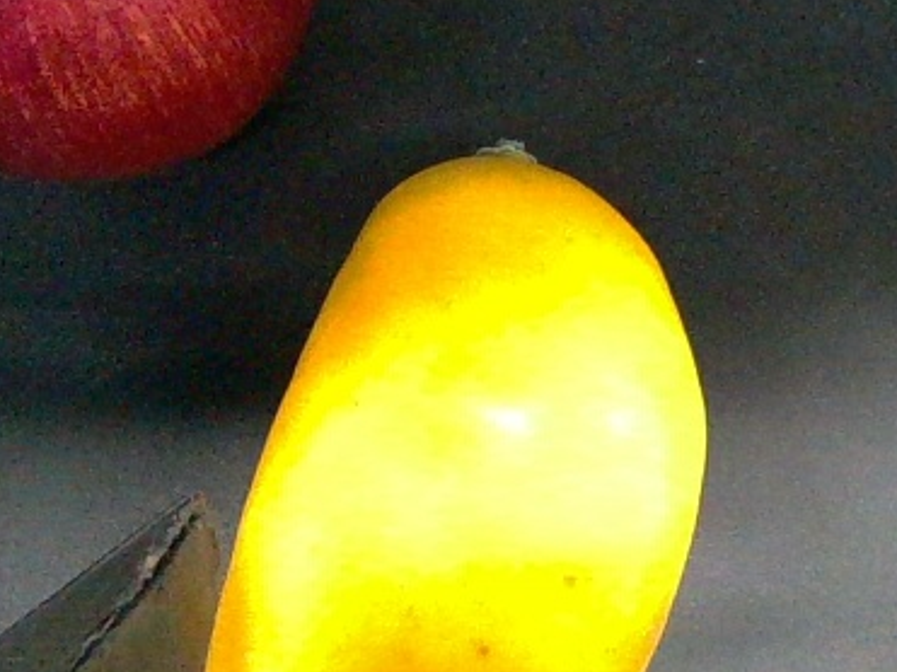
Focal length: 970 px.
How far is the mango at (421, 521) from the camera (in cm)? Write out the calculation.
Real size ~ 5.3 cm
Edges: (257, 471), (673, 598)
Size in the image = sqrt((673 - 257)**2 + (598 - 471)**2) = 435 px
Depth = focal length * real size / size in the image = 970 * 5.3 / 435 = 11.8 cm
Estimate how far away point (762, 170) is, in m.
0.19
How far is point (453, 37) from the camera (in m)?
0.19
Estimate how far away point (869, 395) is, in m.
0.18
